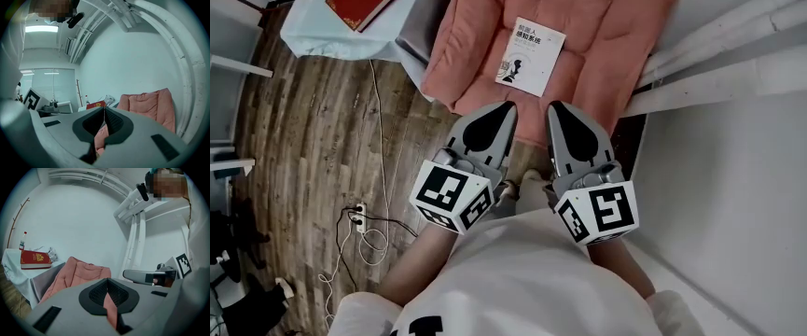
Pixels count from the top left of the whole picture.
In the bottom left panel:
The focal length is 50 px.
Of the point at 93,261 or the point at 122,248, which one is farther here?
the point at 122,248

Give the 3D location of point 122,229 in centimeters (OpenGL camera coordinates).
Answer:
(39.0, 55.8, -108.8)

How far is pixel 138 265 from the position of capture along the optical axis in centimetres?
49.5

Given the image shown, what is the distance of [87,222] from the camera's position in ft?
2.576

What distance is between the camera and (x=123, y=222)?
1115 mm

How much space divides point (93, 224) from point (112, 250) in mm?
621

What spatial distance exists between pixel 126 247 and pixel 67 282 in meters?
1.224

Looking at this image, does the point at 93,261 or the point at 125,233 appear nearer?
the point at 93,261

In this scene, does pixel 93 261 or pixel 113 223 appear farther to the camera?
pixel 113 223

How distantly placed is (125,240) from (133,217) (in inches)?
20.48

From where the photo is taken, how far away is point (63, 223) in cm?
62.3

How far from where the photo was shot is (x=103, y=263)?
892mm

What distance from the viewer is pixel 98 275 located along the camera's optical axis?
26.48 inches

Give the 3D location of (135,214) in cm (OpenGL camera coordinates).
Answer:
(55.8, 74.4, -72.3)

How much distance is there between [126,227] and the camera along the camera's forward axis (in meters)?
1.147

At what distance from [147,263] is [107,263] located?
0.657 meters

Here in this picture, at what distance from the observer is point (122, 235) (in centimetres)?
108.4
